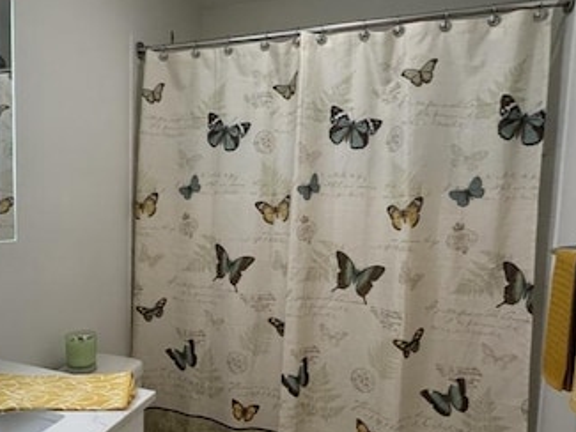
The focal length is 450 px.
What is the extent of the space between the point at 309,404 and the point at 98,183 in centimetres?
122

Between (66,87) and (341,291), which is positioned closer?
(66,87)

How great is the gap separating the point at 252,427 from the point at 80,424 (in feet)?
3.75

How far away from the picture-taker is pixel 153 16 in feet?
6.71

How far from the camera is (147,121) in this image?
1.90 meters

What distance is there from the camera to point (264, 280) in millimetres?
1856

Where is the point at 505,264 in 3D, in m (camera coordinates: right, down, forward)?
(0.71, 0.17, 1.69)

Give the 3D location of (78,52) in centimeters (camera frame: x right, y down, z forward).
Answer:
(-76, -59, 153)

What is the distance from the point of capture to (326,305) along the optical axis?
5.87 ft

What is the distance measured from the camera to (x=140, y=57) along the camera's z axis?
192 centimetres

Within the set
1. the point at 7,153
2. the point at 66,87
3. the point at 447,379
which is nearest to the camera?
the point at 7,153

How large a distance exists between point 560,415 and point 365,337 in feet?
1.95

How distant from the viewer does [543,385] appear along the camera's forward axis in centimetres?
168

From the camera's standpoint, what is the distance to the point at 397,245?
1.72 metres

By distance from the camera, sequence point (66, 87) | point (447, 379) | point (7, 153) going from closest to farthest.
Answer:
point (7, 153), point (66, 87), point (447, 379)

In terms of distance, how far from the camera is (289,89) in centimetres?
183

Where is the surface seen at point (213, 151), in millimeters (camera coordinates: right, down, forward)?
(-332, -272, 1895)

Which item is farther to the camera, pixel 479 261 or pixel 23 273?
pixel 479 261

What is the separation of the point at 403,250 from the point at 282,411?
783 mm

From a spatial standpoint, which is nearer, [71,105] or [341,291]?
[71,105]

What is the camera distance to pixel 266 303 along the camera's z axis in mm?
1850

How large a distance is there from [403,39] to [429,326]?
103cm

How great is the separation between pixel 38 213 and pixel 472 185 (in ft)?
4.82
